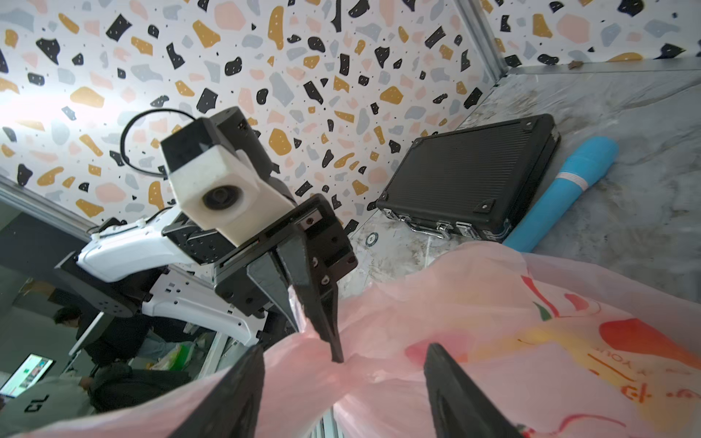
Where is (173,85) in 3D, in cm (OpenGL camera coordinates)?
(-39.5, 28.4, -56.4)

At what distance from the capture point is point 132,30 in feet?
1.685

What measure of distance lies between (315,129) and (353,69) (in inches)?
6.52

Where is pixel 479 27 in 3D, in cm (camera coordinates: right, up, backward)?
(33.1, 43.5, -60.2)

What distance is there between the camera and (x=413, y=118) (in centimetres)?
69.3

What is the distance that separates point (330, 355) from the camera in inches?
5.25

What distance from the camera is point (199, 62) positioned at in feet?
1.826

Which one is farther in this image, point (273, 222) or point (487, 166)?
point (487, 166)

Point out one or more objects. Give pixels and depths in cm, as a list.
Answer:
- blue cylinder [569,182]: 32.8 cm

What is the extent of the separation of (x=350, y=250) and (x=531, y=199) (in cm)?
33.9

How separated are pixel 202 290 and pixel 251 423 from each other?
0.421 meters

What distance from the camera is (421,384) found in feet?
0.550

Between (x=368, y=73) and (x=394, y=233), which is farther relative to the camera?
(x=368, y=73)

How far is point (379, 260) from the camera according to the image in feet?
1.879

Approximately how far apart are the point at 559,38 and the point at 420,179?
1.220 ft

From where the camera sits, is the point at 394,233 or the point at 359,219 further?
the point at 359,219

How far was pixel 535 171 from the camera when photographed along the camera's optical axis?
0.377 meters

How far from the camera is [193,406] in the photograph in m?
0.101
